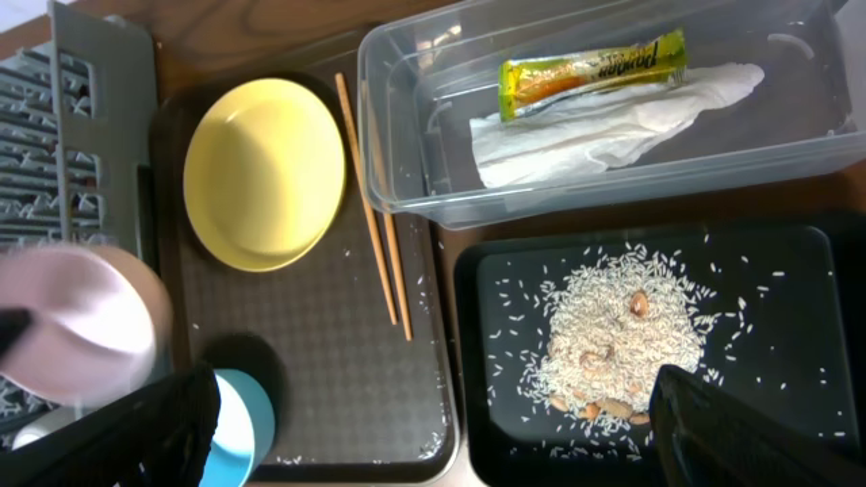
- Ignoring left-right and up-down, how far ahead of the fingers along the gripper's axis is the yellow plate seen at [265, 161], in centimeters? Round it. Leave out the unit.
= 36
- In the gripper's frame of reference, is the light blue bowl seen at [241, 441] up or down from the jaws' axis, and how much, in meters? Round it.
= down 0.29
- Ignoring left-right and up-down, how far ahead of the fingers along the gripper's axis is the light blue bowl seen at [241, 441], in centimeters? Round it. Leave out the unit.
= 24
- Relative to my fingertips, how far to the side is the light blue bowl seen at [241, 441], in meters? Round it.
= left 0.19
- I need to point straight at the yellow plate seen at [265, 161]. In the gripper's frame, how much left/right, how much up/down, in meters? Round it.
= left 0.17 and down 0.04
